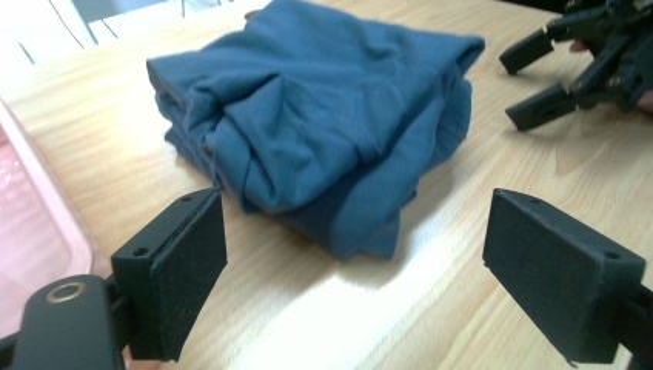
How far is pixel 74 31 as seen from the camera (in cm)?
163.7

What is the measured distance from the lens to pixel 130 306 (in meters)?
0.065

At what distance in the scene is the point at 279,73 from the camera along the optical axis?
190 millimetres

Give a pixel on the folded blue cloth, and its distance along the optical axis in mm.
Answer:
[324,116], 188 mm

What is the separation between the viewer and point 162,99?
0.250 metres

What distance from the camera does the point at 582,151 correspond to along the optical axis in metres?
0.245

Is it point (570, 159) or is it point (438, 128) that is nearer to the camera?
point (438, 128)

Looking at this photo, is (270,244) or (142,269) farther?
(270,244)

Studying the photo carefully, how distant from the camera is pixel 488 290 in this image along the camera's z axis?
176mm

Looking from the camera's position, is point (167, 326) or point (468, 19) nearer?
point (167, 326)

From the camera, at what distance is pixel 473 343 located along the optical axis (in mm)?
159

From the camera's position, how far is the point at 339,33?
24.5 centimetres

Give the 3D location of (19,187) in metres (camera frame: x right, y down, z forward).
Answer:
(-0.225, 0.001, 0.243)

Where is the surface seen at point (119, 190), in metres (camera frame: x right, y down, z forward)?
(-0.150, 0.004, 0.241)

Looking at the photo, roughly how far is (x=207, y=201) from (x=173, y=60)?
0.185 m

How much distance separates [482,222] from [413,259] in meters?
0.053

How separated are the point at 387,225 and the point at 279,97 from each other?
91 mm

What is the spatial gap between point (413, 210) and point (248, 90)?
12.5 centimetres
